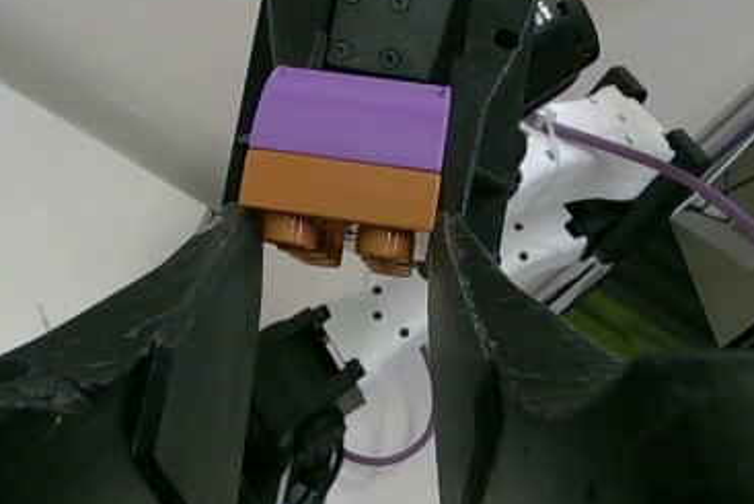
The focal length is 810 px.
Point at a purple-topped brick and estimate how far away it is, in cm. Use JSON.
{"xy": [323, 114], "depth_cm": 13.8}
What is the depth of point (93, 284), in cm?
67.4
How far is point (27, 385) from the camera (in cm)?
6.9
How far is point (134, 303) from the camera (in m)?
0.097
